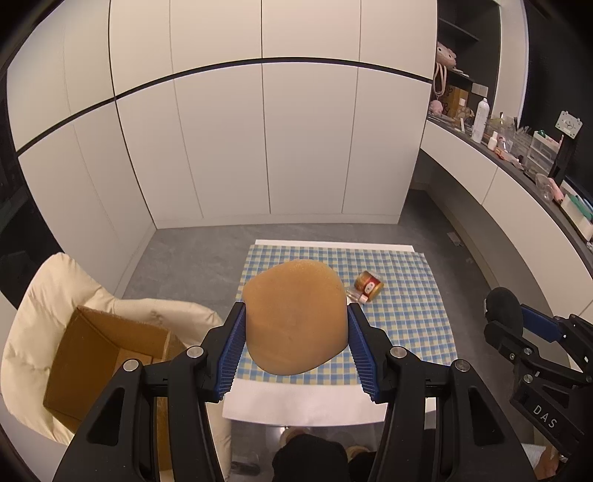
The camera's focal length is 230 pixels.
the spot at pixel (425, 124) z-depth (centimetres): 100.6
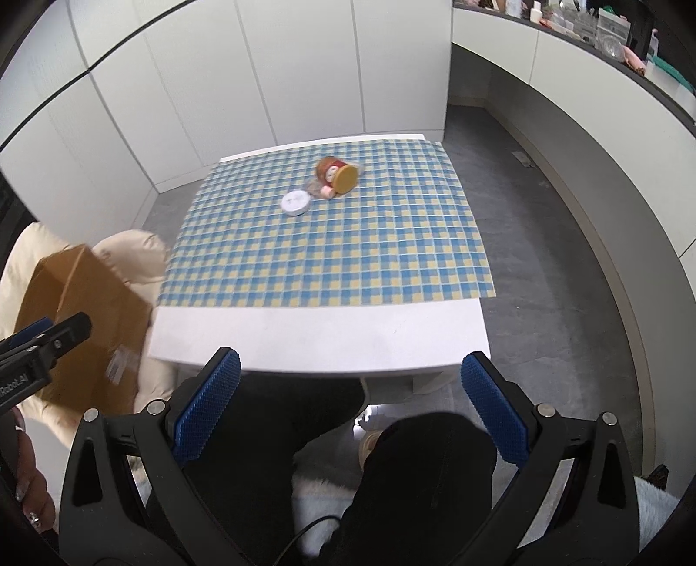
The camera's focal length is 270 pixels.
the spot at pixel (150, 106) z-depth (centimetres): 88.7
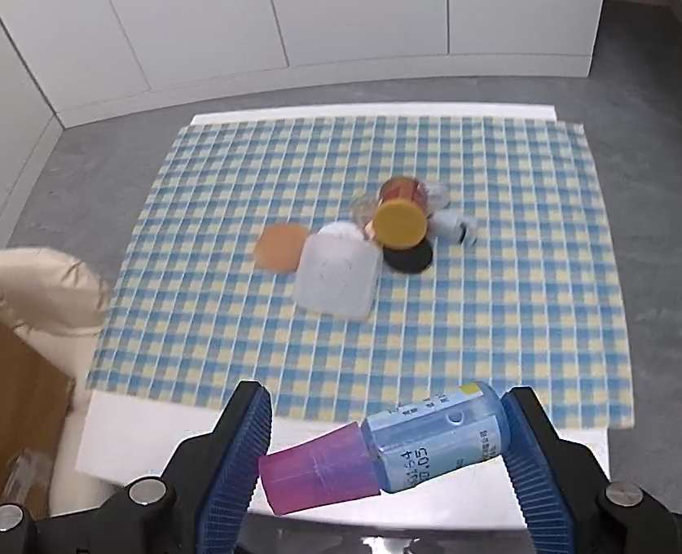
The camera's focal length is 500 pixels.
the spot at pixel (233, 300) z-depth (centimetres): 55.3
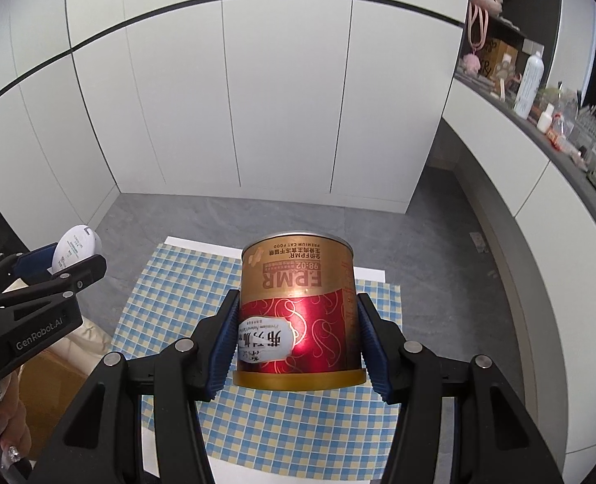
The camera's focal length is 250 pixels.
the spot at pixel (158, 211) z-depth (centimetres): 128.3
